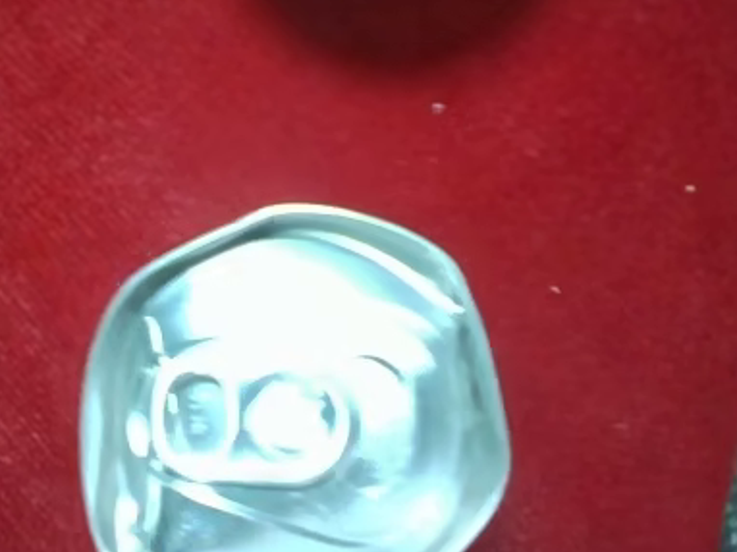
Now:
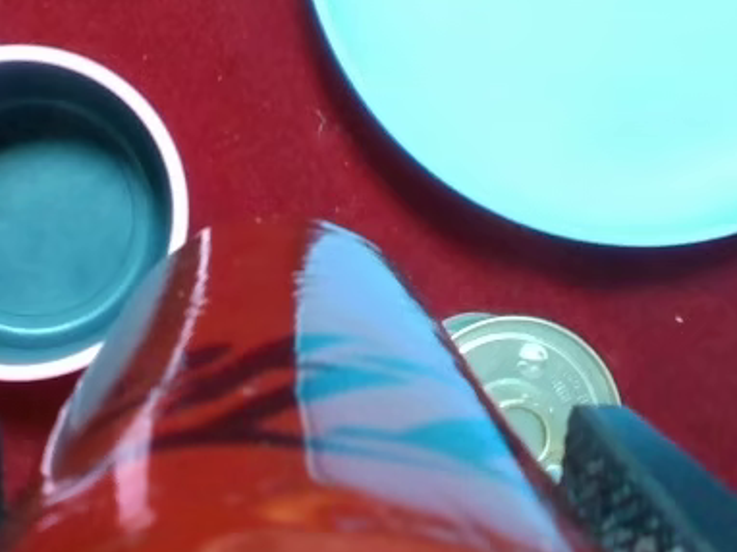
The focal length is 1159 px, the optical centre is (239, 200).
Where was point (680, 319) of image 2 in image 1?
out of view
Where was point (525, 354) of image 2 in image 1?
out of view
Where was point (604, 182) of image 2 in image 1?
out of view
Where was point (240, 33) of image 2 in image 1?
out of view
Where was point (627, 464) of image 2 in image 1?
on the gripper
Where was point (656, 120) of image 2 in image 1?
out of view
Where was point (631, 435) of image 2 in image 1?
on the gripper
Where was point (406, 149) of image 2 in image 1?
out of view
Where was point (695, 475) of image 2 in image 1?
on the gripper
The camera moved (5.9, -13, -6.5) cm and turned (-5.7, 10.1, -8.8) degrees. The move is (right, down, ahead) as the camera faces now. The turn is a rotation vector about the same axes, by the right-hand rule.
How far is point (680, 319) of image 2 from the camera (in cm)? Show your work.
In image 1: out of view, so can't triangulate
Depth ≈ 38.6 cm
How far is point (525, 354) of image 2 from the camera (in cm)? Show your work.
In image 1: out of view, so can't triangulate
Depth ≈ 34.2 cm
